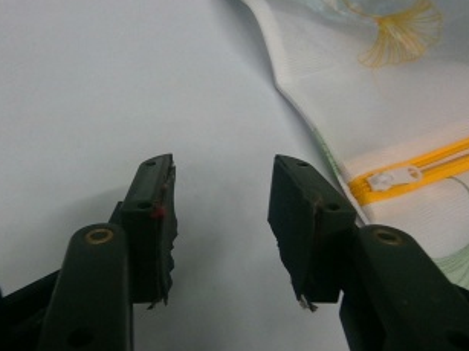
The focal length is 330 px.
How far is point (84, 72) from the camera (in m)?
0.169
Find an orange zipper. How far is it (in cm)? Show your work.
Position in the image: (449, 156)
Opposite edges: (431, 151), (441, 180)
Size in pixels = sqrt((441 - 431)^2 + (180 - 151)^2) = 31 px
Actual size: about 1.5 cm
Distance = focal length * actual size / size in pixels = 330 * 1.5 / 31 = 16.0 cm
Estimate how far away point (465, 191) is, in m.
0.156
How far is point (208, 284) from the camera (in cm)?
13.1
